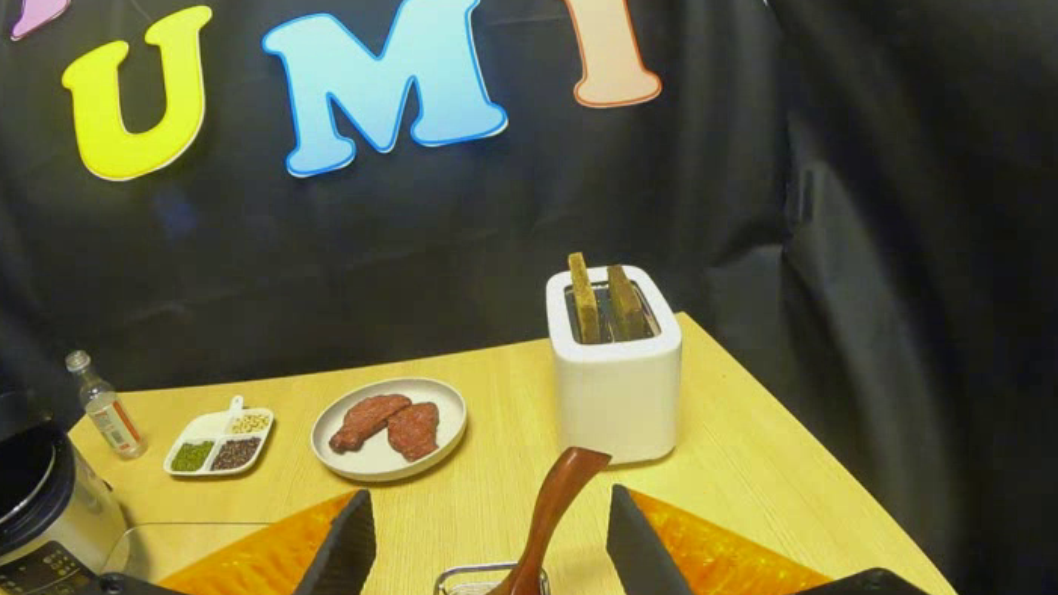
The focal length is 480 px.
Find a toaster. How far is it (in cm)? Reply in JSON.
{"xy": [615, 379], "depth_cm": 42.4}
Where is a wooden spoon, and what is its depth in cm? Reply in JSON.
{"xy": [524, 576], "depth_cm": 25.3}
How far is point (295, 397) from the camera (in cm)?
73.4
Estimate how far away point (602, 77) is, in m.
0.732
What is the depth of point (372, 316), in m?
0.816
